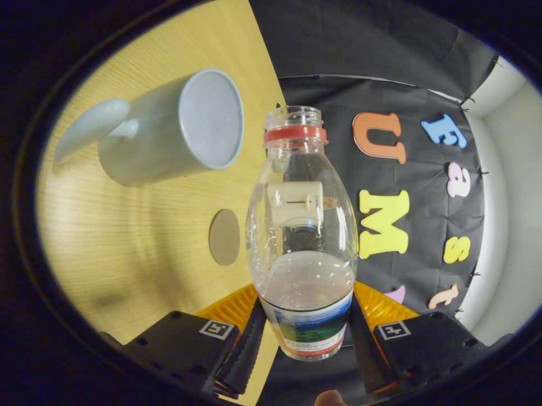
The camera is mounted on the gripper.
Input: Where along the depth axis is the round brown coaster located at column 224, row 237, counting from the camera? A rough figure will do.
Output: about 34 cm
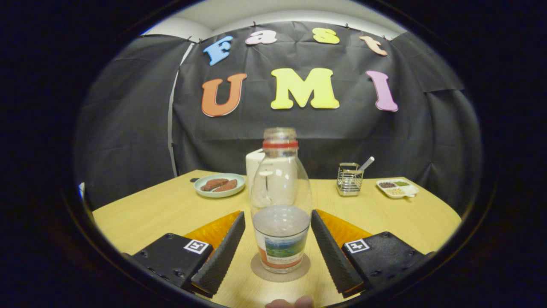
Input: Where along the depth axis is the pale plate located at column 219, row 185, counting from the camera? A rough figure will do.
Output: about 51 cm
